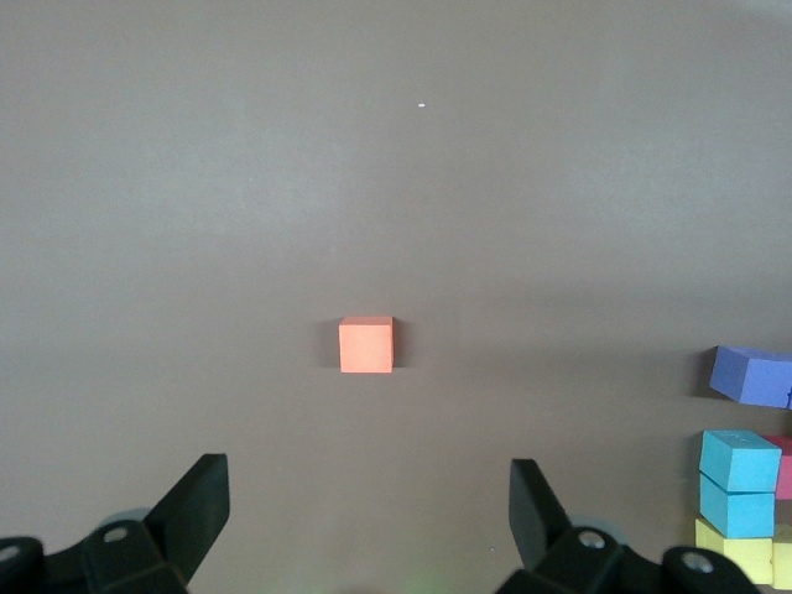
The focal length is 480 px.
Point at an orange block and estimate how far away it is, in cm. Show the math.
Position in the image: (364, 337)
Edges: (339, 345), (392, 345)
Size in the image = 392 - 339 = 53 px
Physical size ≈ 6.4 cm
Depth = focal length · physical size / size in the image = 480 · 6.4 / 53 = 58.0 cm
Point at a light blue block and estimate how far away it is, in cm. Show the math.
Position in the image: (740, 460)
Edges: (740, 430), (740, 491)
Size in the image = 491 - 430 = 61 px
Physical size ≈ 8.0 cm
Depth = focal length · physical size / size in the image = 480 · 8.0 / 61 = 63.0 cm
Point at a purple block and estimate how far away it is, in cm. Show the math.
Position in the image: (751, 376)
Edges: (749, 404), (756, 349)
Size in the image = √((756 - 749)² + (404 - 349)²) = 55 px
Physical size ≈ 7.1 cm
Depth = focal length · physical size / size in the image = 480 · 7.1 / 55 = 62.0 cm
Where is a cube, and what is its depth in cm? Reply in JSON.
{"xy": [751, 553], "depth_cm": 61.6}
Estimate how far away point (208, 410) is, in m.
0.658
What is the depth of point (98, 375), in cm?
65.3
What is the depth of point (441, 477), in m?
0.667
